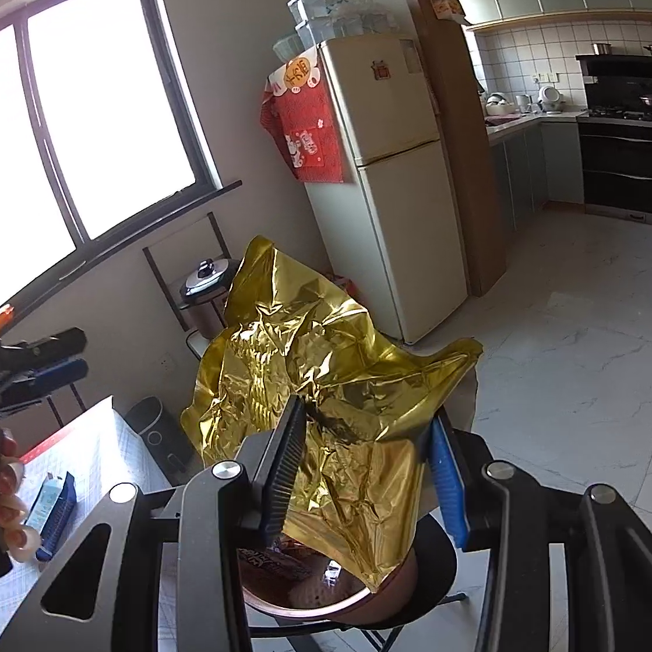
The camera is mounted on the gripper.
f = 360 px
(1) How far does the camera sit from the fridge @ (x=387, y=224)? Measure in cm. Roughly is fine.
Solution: 137 centimeters.
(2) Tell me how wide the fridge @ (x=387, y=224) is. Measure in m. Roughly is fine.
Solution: 0.64 meters.
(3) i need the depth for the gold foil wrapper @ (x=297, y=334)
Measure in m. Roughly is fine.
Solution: 0.13 meters.
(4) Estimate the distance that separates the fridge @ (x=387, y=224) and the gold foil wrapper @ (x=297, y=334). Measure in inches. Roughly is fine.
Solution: 51 inches.
